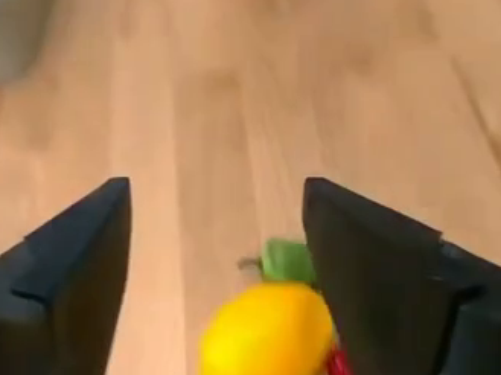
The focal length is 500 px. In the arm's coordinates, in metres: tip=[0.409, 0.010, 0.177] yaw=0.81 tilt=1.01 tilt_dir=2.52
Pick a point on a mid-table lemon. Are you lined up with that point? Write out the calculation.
Mid-table lemon: pixel (265, 337)
Where the gripper would land if it went straight down: (271, 346)
Offset right in the image ≈ -0.002 m
Offset up in the image ≈ 0.004 m
Image right, in the arm's axes = (cos(yaw), sin(yaw)) = (cos(0.81), sin(0.81)) = (0.689, 0.724)
Image up, in the arm's axes = (-sin(yaw), cos(yaw)) = (-0.724, 0.689)
Move = offset right × image right + offset up × image up = -0.002 × (0.689, 0.724) + 0.004 × (-0.724, 0.689) = (-0.004, 0.001) m
New position = tip + move = (0.409, 0.010) + (-0.004, 0.001) = (0.405, 0.011) m
Length of the move = √((-0.004)² + 0.001²) = 0.004 m
Lined up (within 0.02 m)? 0.004 < 0.02, so yes
